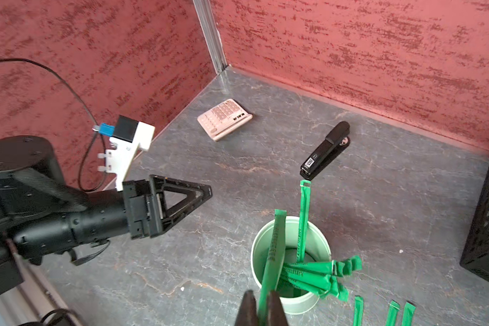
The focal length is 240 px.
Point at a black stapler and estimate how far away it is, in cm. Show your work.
Position in the image: (336, 141)
Opposite edges: (301, 176), (349, 128)
Span in the image = sqrt((349 - 301)^2 + (176 - 128)^2) = 68 px
Real span ≈ 14.6 cm
Distance = focal length * real span / span in the image = 240 * 14.6 / 68 = 51.5 cm
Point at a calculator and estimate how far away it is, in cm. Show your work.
Position in the image: (226, 116)
Opposite edges: (204, 130), (241, 107)
Span in the image = sqrt((241 - 204)^2 + (130 - 107)^2) = 44 px
Real span ≈ 11.9 cm
Distance = focal length * real span / span in the image = 240 * 11.9 / 44 = 64.9 cm
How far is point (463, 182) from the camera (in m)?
0.504
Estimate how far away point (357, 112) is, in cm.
64.4
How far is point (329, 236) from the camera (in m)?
0.484
